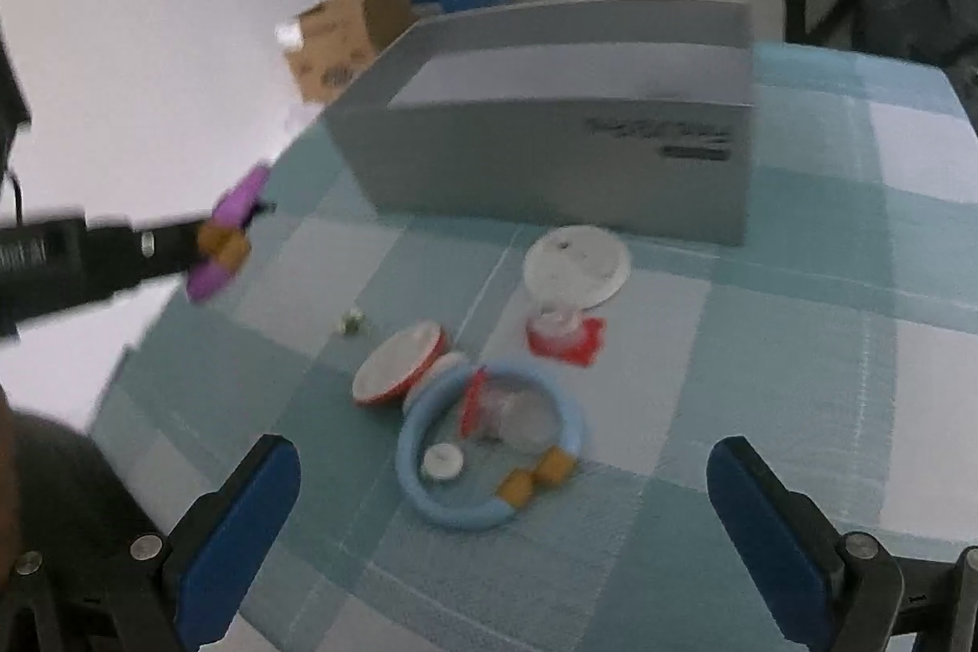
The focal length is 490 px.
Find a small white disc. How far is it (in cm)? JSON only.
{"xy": [574, 266], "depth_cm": 18.6}
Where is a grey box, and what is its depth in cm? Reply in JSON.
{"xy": [610, 115], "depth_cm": 14.9}
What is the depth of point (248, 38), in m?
0.872
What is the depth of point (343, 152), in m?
0.217
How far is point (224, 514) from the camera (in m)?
0.069
